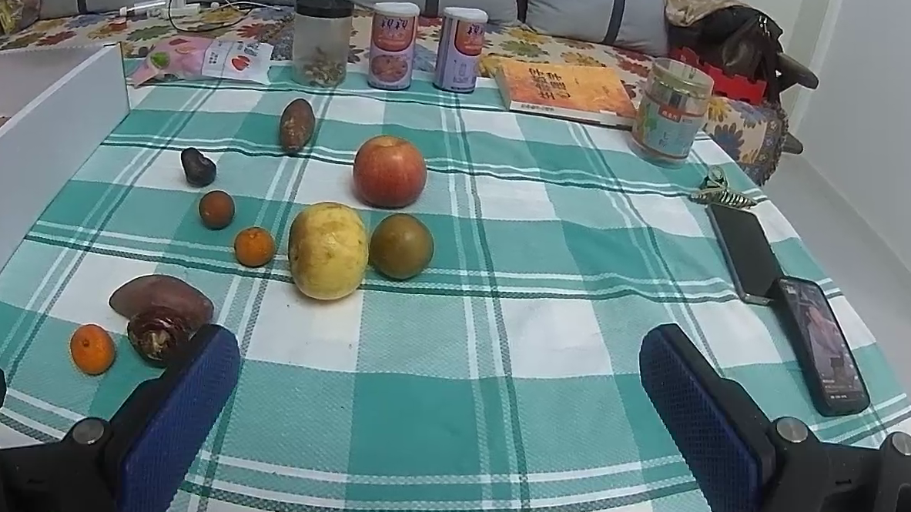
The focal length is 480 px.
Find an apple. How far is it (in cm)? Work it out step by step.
Position in the image: (389, 166)
Edges: (353, 171), (426, 171)
Span in pixels = 426 - 353 = 73 px
Actual span ≈ 6.6 cm
Distance from the camera = focal length · actual span / span in pixels = 480 · 6.6 / 73 = 43.4 cm
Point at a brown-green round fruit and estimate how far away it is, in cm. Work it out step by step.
Position in the image: (401, 243)
Edges: (377, 270), (423, 224)
Span in pixels = √((423 - 377)² + (270 - 224)²) = 65 px
Actual span ≈ 4.9 cm
Distance from the camera = focal length · actual span / span in pixels = 480 · 4.9 / 65 = 36.2 cm
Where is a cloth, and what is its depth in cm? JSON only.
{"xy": [444, 465], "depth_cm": 23.9}
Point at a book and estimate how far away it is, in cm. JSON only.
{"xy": [585, 93], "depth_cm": 69.6}
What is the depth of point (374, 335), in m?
0.315
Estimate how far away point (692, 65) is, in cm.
128.5
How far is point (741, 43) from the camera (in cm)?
119.1
